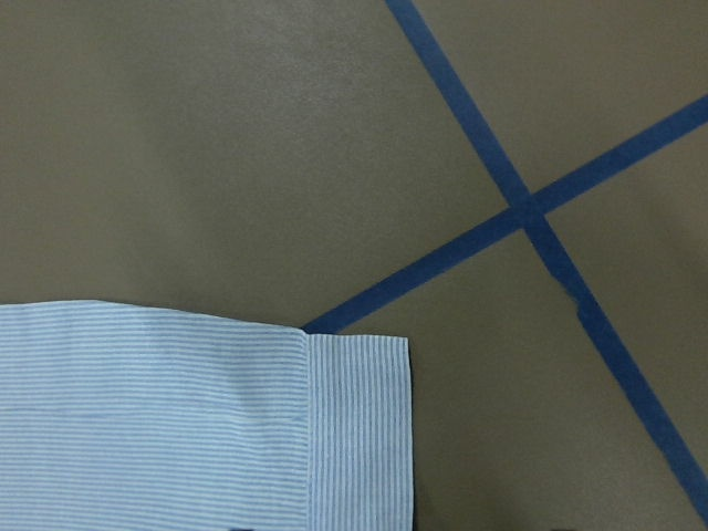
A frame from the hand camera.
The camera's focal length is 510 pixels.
farther from camera: the spot at pixel [686, 490] than the spot at pixel [126, 194]?
=> no
Depth reading at the spot at pixel [35, 292]? No need to be exact. Say it as you would aloud.
=> ten inches
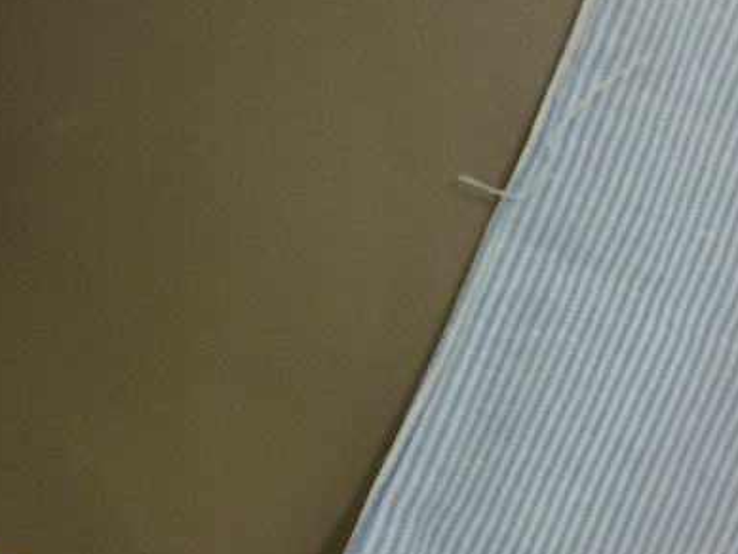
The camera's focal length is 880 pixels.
Depth reading at the spot at pixel [265, 465]? No need to be exact. Say it as you would aloud.
=> six inches
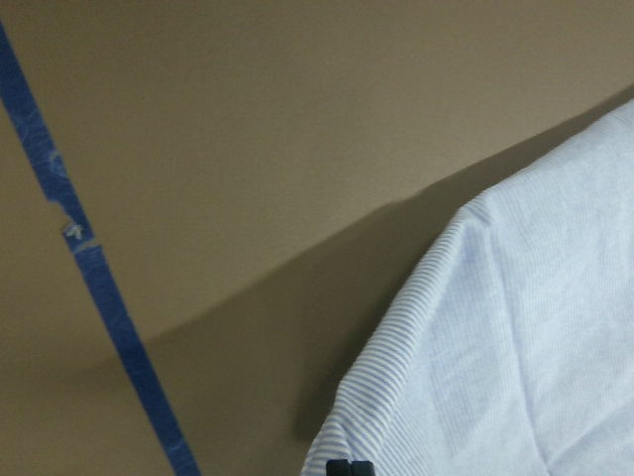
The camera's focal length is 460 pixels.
Depth reading at the spot at pixel [125, 113]? No need to be exact. Say it as you would aloud.
=> seven inches
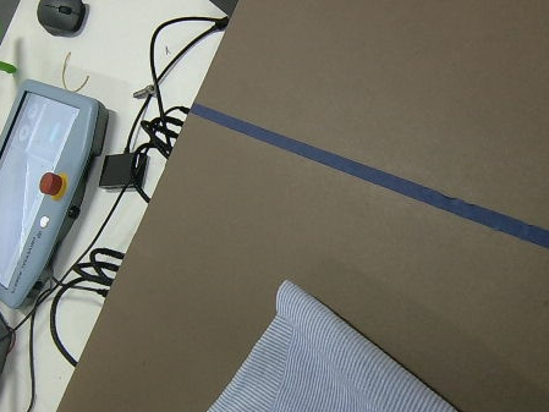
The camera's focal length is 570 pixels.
Depth reading at the spot at pixel [542, 88]? No need to be exact. Say it as you would aloud.
=> thirteen inches
